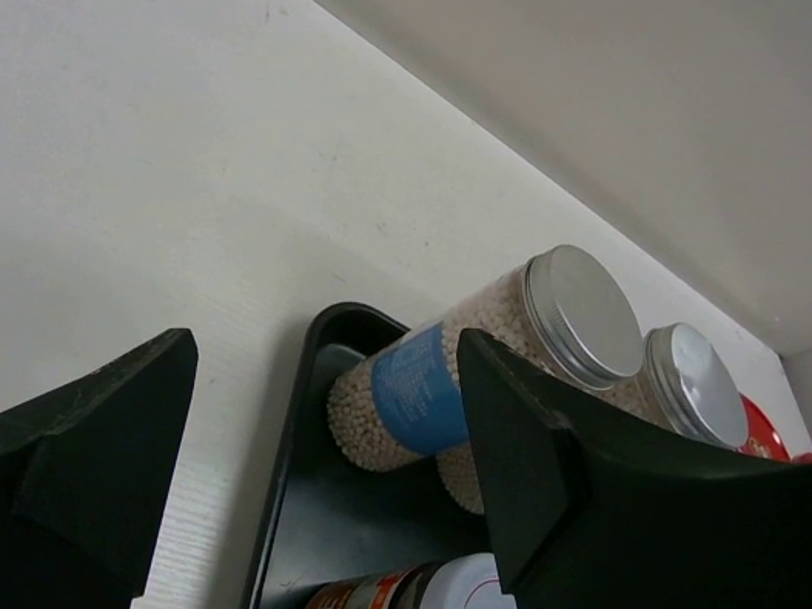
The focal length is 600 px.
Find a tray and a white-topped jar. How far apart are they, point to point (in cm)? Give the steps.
Tray: pixel (339, 521), depth ~ 29.5 cm
White-topped jar: pixel (561, 312), depth ~ 21.7 cm
Offset in the image plane ~ 13.5 cm
Depth offset = 29.5 - 21.7 = 7.8 cm
Straight-line distance = sqrt(offset in the image plane**2 + depth offset**2) = sqrt(13.5**2 + 7.8**2) = 15.6 cm
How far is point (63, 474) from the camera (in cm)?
8.2
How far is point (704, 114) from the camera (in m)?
0.583
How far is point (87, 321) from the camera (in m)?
0.268
